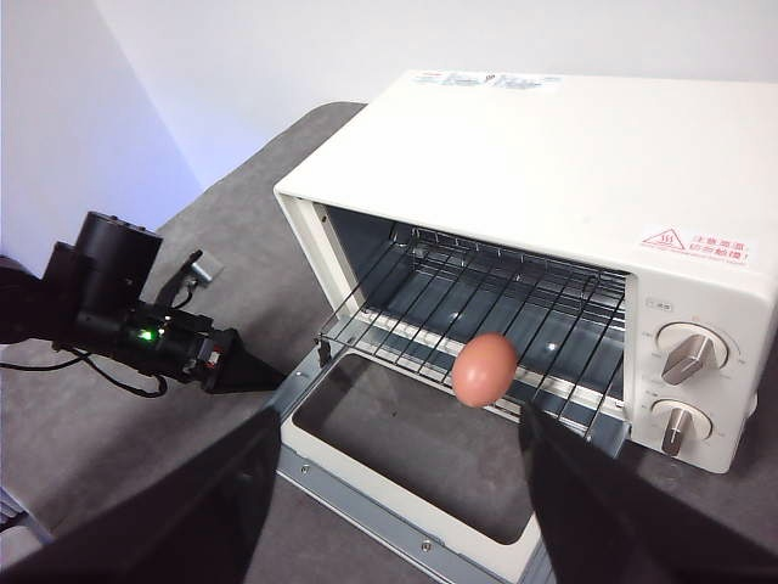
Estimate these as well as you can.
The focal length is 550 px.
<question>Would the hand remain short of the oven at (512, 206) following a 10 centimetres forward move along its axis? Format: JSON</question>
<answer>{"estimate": true}</answer>
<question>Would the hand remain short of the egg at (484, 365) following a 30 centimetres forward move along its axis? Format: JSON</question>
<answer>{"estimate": false}</answer>
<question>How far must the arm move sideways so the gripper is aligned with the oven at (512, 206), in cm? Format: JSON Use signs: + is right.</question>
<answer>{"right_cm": 7.2}</answer>
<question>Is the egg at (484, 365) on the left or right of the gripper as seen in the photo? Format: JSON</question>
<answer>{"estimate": "right"}</answer>
